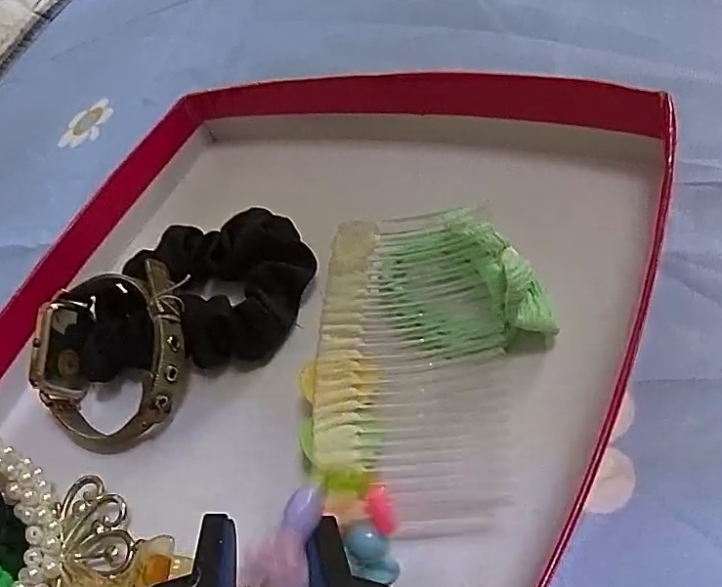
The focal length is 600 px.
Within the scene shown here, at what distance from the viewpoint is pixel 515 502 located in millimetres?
129

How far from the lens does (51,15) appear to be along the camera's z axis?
0.60 m

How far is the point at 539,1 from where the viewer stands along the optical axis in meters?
0.25

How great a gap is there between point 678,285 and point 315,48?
216 millimetres

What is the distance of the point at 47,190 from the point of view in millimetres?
320

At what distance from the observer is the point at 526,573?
0.12m

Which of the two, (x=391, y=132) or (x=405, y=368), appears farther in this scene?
(x=391, y=132)

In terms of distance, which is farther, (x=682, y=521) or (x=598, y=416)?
(x=598, y=416)

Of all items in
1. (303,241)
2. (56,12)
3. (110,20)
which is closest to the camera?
(303,241)

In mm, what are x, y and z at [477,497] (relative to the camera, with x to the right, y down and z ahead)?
(28, 46, 133)

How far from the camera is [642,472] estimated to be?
124mm

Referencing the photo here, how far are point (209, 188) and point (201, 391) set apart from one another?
10.5 centimetres

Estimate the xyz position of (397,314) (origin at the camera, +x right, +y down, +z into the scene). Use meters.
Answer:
(0.010, 0.006, 0.164)

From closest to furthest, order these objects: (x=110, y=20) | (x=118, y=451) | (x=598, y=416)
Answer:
1. (x=598, y=416)
2. (x=118, y=451)
3. (x=110, y=20)

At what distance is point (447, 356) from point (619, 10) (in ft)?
0.60

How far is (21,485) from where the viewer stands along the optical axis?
0.523 ft

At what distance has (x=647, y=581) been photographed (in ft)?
0.36

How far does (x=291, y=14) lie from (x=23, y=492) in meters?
0.29

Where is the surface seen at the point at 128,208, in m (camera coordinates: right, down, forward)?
(-0.101, -0.040, 0.250)

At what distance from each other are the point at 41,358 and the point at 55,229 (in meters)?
0.13

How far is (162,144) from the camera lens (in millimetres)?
261

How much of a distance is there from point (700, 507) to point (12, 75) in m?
0.67

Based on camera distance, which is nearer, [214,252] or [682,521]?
[682,521]
